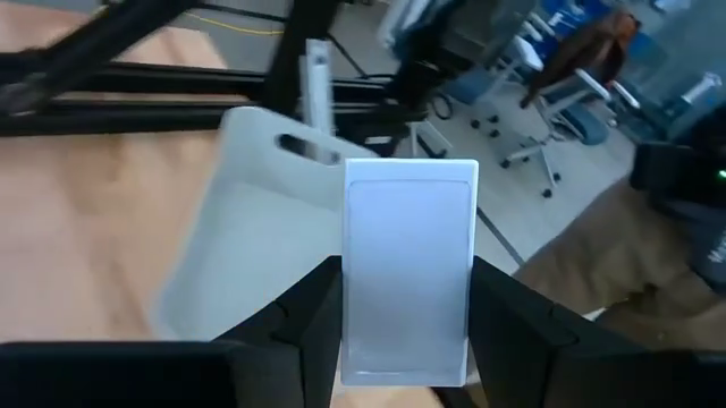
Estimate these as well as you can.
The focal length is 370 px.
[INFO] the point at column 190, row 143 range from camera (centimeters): 34
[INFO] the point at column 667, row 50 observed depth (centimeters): 364
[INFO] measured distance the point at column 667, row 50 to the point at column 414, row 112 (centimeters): 449
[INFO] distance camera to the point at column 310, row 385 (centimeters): 7
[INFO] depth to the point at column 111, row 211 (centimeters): 27
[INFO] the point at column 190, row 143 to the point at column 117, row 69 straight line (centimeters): 9
